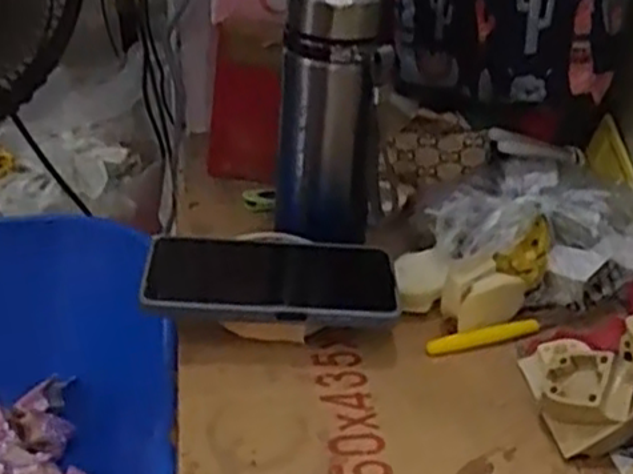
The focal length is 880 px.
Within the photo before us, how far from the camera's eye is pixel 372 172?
631 mm

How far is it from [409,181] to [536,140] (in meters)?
0.108

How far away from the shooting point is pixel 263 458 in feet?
1.582

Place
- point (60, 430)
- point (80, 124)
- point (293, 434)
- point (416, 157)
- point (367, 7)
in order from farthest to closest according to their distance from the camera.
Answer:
point (80, 124)
point (60, 430)
point (416, 157)
point (367, 7)
point (293, 434)

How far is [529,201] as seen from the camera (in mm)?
618

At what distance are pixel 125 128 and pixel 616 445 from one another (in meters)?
1.312

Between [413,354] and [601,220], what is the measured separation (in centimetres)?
16.2

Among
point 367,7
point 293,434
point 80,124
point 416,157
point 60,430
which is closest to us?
point 293,434

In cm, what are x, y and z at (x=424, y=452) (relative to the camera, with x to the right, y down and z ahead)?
(6.0, 12.0, 49.3)

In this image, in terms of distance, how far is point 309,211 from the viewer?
24.66 inches

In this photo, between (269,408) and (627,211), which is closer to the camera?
(269,408)

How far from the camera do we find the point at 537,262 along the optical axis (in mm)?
598

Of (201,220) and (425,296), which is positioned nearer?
(425,296)

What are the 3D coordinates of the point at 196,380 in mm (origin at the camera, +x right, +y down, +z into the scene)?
(-73, 87, 534)

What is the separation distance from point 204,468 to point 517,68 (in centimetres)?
35.3

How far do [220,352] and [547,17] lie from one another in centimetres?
32.0

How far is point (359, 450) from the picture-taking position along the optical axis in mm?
492

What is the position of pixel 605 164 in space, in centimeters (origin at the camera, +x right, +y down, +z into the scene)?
(23.4, -5.9, 71.3)

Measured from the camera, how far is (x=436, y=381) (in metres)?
0.549

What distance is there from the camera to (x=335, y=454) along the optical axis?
488 millimetres

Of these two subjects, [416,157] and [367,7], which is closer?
[367,7]

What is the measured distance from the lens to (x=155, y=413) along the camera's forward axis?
76.3 centimetres

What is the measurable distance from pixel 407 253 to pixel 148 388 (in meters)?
0.291
